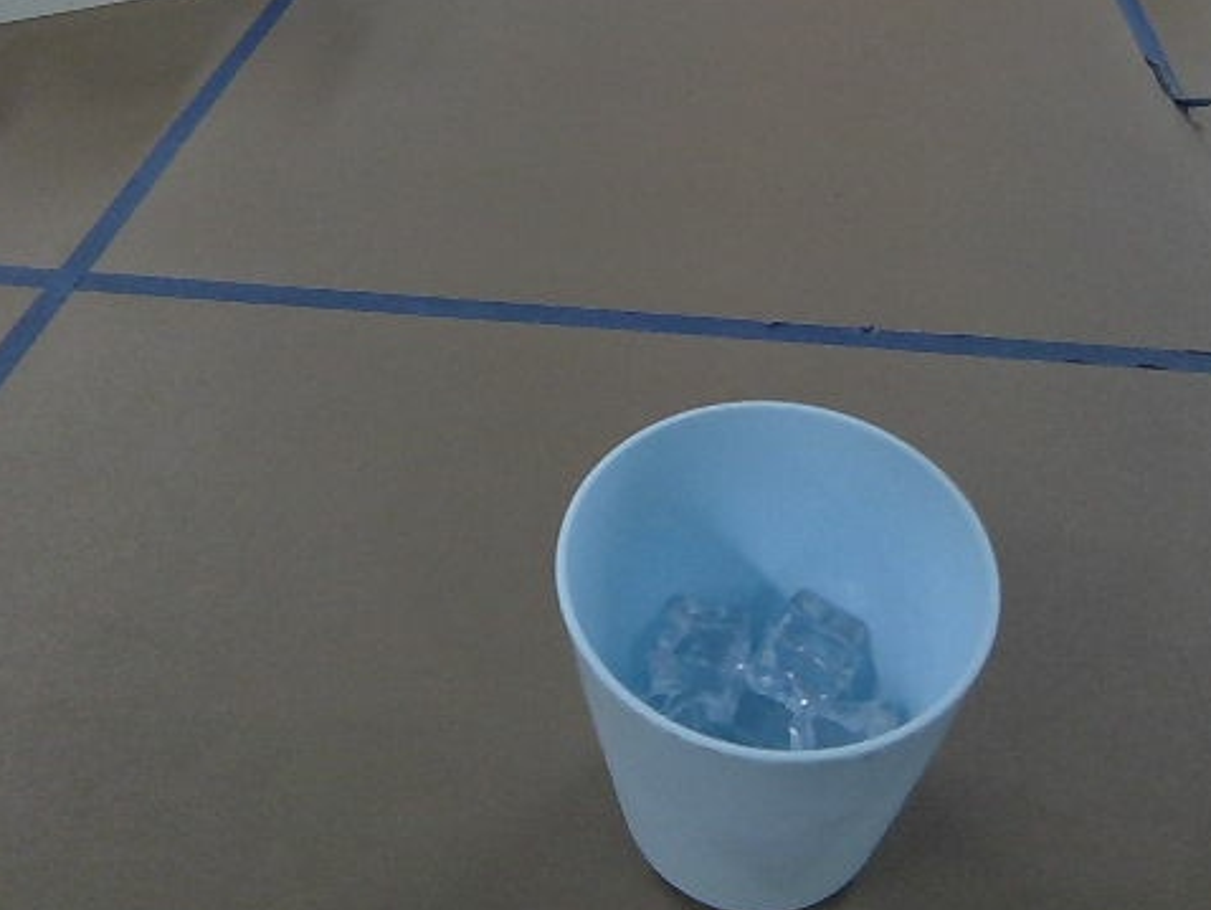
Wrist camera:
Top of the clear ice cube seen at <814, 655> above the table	3.9 cm
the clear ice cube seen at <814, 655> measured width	2.1 cm
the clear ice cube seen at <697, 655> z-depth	24.9 cm
